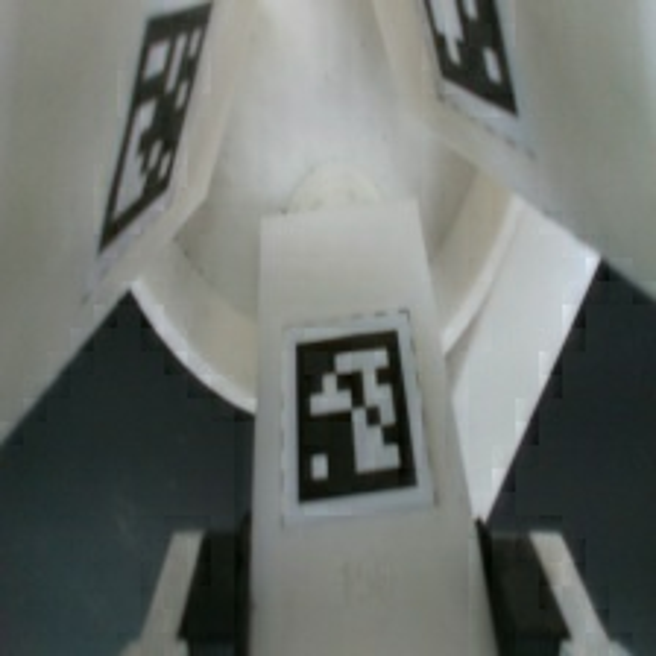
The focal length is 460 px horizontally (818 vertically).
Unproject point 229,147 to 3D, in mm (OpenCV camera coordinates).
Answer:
(-28, -27, 125)

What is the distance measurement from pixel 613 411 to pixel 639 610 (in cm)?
5.6

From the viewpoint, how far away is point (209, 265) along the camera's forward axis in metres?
0.132

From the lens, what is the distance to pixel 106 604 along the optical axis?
0.180 meters

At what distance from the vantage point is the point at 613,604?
0.177 m

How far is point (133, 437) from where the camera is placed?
16.0 centimetres

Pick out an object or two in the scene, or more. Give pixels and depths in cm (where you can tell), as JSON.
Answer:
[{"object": "round seat", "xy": [200, 329], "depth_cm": 12.2}, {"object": "blocky white leg", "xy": [358, 367]}]

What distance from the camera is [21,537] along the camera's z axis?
6.81 inches

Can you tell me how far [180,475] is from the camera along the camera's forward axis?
164mm

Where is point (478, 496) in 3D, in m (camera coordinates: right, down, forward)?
(0.040, 0.027, 0.128)

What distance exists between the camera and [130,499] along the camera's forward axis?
0.167 m

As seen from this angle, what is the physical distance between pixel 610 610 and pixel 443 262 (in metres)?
0.116

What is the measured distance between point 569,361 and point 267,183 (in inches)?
3.98

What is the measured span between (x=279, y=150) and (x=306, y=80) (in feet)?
0.042

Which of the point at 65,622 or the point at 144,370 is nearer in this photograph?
the point at 144,370

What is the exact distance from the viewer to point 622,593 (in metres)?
0.175

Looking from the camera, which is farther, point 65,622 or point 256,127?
point 65,622

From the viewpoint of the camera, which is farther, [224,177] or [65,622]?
[65,622]
